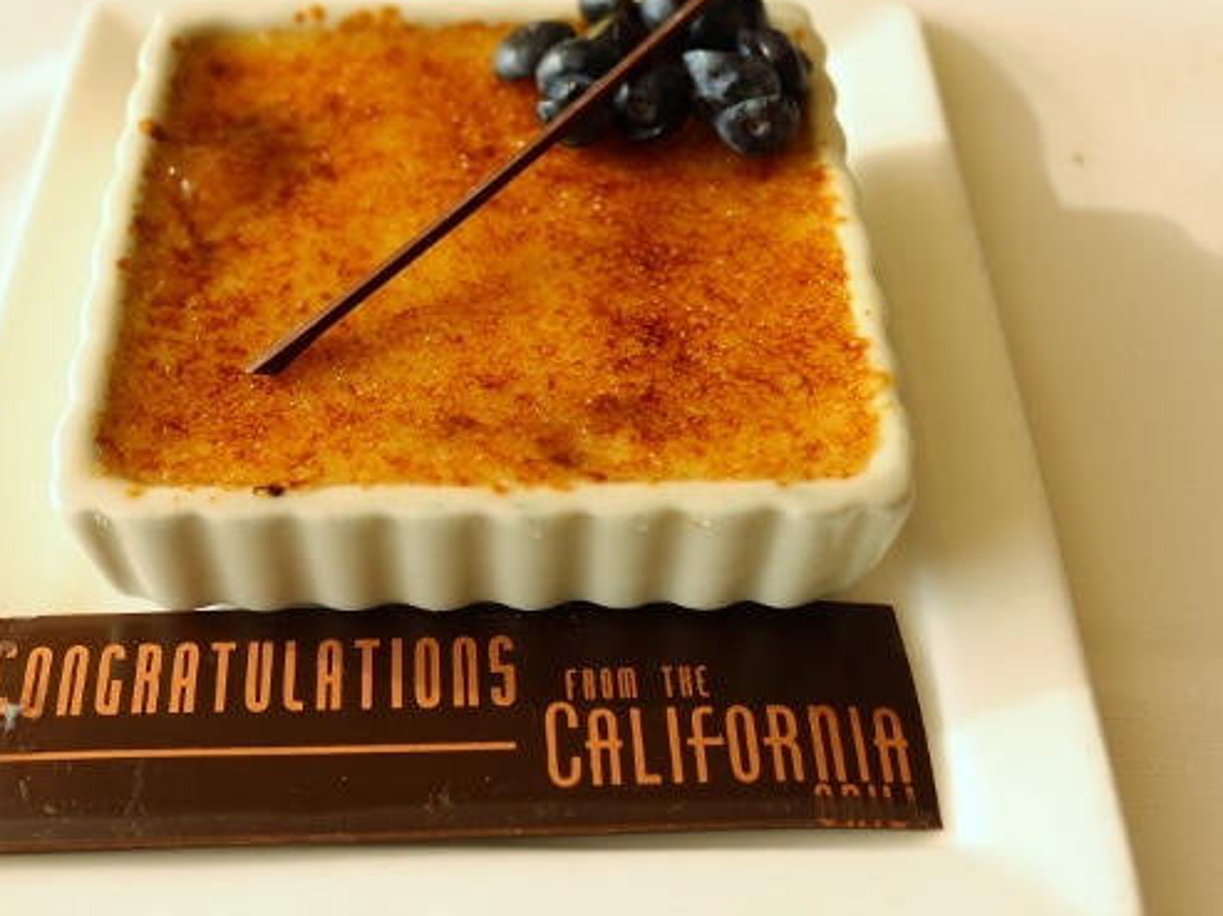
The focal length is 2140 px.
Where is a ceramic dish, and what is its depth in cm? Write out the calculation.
Position in the image: (465, 522)
Edges: (70, 418), (904, 507)
Size in the image = sqrt((904 - 70)^2 + (507 - 418)^2) = 839 px
Physical size: about 11.3 cm
Depth = focal length * physical size / size in the image = 2140 * 11.3 / 839 = 28.8 cm
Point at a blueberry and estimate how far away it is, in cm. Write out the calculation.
Position in the image: (757, 125)
Edges: (715, 130), (797, 117)
Size in the image = sqrt((797 - 715)^2 + (130 - 117)^2) = 83 px
Physical size: about 1.2 cm
Depth = focal length * physical size / size in the image = 2140 * 1.2 / 83 = 30.9 cm
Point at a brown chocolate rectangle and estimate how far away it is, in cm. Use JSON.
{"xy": [430, 723], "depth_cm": 29.0}
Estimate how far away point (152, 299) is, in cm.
31.0
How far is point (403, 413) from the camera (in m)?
0.296
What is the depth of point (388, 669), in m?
0.296
